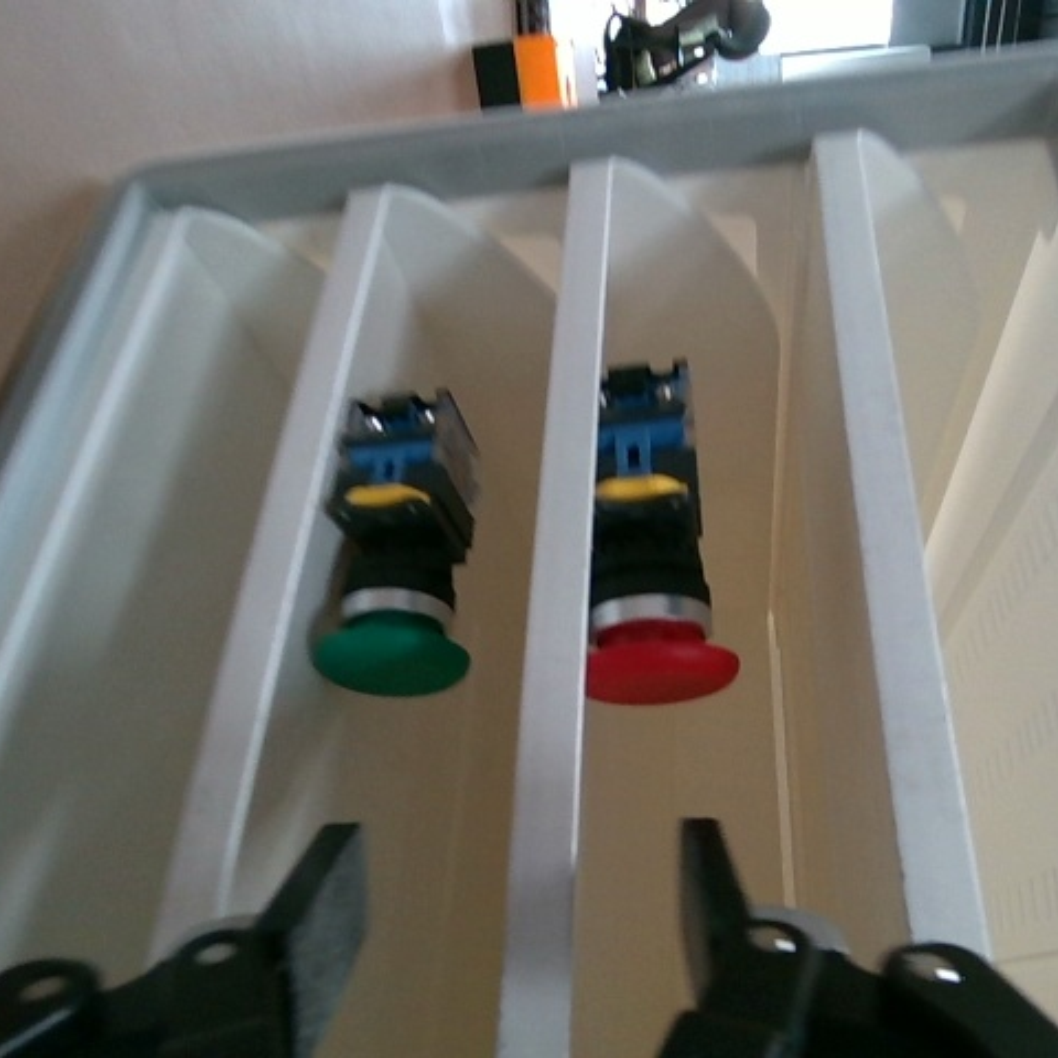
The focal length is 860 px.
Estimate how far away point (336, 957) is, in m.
0.140
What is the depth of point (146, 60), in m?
0.283
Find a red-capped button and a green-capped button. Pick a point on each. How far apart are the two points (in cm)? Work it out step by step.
Red-capped button: pixel (646, 662), depth ≈ 18.3 cm
Green-capped button: pixel (391, 651), depth ≈ 20.1 cm
Difference in the image plane ≈ 5.9 cm
Depth difference = 20.1 - 18.3 = 1.8 cm
Straight-line distance = sqrt(difference in the image plane^2 + depth difference^2) = sqrt(5.9^2 + 1.8^2) = 6.2 cm
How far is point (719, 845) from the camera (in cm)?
14.4
